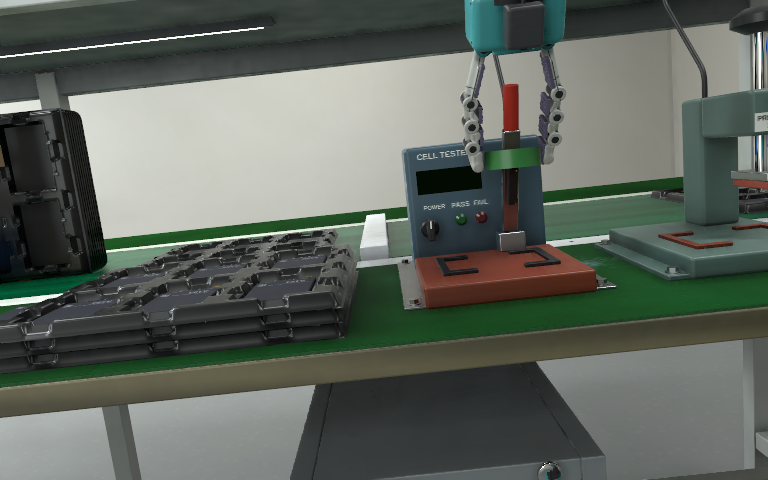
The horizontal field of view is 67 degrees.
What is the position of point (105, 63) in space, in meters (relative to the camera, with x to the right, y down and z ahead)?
(-0.564, -0.357, 1.171)

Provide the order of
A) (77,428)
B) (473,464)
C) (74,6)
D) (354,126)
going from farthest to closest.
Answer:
(354,126), (77,428), (74,6), (473,464)

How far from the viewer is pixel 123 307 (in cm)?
51.1

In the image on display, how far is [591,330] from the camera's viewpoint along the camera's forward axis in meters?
0.456

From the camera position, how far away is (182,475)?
5.730 ft

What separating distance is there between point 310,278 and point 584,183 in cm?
467.3

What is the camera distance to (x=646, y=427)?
173.1 centimetres

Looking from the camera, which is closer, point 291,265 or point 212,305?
point 212,305

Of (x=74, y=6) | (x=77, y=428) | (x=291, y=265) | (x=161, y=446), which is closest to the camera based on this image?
(x=291, y=265)

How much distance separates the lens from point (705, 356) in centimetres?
219.4

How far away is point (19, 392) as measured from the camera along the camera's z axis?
461 mm

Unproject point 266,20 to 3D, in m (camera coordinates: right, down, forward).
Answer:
(-0.193, -0.360, 0.948)

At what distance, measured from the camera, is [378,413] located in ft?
2.063

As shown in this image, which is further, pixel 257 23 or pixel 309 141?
pixel 309 141

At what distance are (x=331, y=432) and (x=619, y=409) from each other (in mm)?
1539

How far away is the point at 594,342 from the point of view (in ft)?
1.501

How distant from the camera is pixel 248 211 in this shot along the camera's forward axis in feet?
16.040

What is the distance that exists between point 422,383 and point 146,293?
1.084ft

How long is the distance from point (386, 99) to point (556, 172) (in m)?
1.548

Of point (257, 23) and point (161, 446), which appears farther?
point (161, 446)

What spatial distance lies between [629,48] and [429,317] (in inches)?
193.06

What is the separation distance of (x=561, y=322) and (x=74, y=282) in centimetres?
76.1

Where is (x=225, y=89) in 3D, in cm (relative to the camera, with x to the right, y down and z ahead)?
(-129.8, -123.2, 473.4)
